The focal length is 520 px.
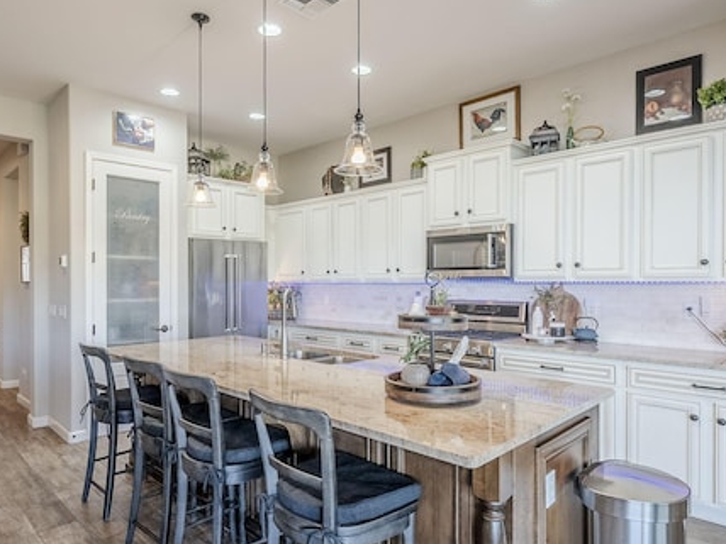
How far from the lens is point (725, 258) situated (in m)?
3.28

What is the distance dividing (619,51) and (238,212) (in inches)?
149

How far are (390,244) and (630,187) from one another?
2186 mm

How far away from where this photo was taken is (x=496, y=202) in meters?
4.32

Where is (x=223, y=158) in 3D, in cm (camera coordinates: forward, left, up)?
(568, 156, 125)

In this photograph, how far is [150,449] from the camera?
2602 mm

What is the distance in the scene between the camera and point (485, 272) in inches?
170

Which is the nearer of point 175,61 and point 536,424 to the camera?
point 536,424

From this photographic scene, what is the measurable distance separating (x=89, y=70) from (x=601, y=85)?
4004 mm

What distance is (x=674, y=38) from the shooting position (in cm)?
379

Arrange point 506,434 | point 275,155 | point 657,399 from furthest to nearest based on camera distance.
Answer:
1. point 275,155
2. point 657,399
3. point 506,434

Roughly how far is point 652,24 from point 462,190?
1690 millimetres

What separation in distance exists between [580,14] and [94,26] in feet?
10.3

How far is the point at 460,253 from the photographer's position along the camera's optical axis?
4534 millimetres

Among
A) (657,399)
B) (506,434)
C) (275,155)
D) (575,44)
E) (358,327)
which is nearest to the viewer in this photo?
(506,434)

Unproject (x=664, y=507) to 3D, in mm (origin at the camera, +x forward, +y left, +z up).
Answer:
(1830, -1029, -812)

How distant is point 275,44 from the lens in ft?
12.1

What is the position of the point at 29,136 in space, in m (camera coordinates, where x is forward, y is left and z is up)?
(4.71, 3.13, 1.27)

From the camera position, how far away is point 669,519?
184cm

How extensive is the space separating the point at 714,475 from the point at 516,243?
78.8 inches

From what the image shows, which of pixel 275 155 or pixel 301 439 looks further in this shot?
pixel 275 155

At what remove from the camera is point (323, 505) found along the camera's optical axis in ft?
5.40
